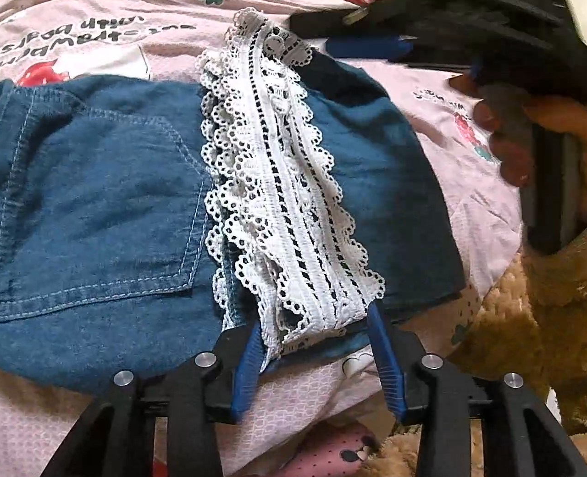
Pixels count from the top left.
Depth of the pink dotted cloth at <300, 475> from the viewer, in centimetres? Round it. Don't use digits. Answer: Twenty-nine centimetres.
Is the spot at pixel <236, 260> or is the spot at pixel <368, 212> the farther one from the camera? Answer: The spot at pixel <368, 212>.
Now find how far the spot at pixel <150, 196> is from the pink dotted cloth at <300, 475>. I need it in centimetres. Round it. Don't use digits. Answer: Forty centimetres.
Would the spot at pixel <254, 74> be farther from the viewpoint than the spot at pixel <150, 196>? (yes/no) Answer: Yes.
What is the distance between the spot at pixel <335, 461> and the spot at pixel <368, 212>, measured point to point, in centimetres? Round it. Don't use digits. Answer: Thirty-seven centimetres.
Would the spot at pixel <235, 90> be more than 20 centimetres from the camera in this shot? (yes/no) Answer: No.
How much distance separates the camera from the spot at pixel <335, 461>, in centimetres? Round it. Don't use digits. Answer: Thirty-two centimetres.
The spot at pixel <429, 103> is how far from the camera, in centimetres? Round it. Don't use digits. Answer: Thirty-seven centimetres.
